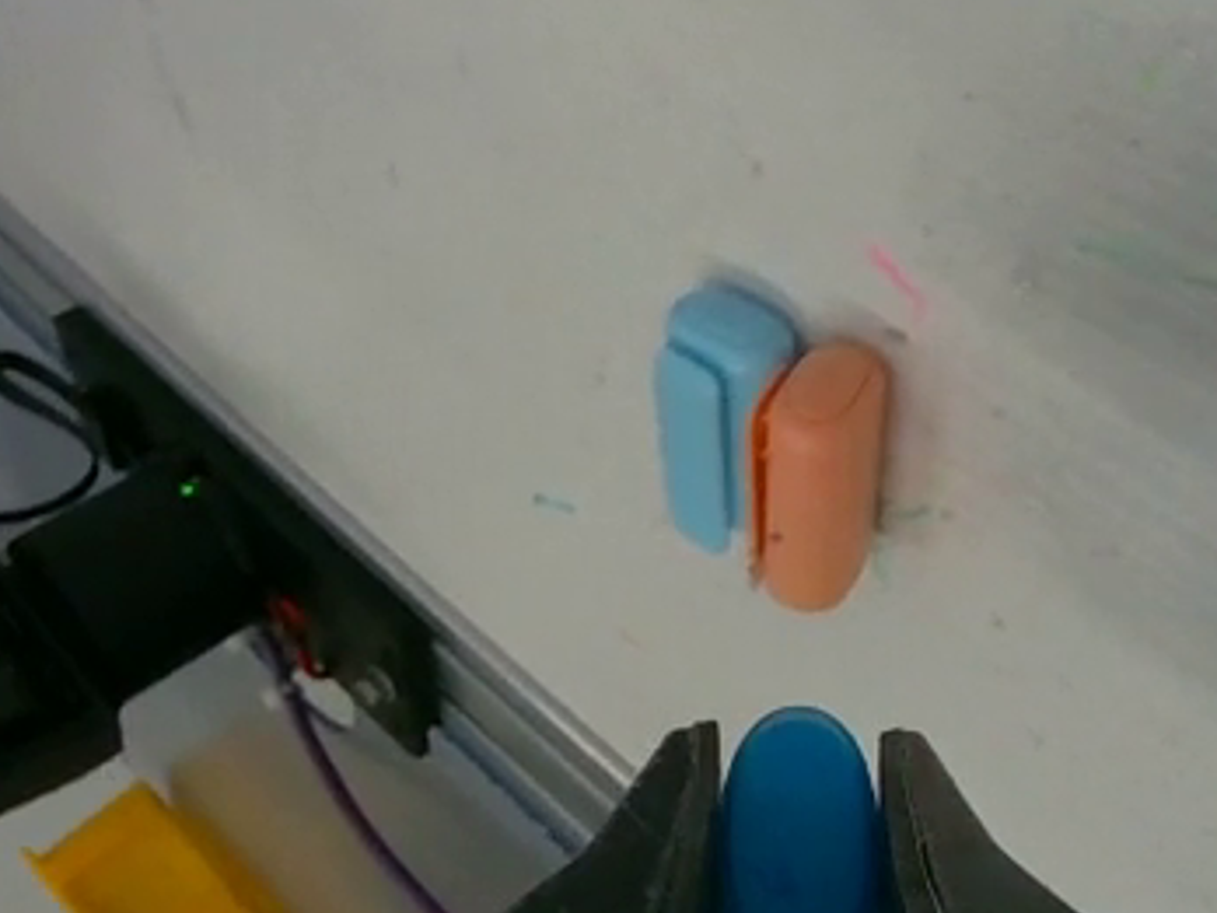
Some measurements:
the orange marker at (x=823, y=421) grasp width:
1.9 centimeters.
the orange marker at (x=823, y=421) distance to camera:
20.3 centimeters.
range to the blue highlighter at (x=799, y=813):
13.7 centimeters.
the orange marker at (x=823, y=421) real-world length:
4.3 centimeters.
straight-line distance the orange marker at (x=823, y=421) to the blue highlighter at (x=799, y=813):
7.8 centimeters.
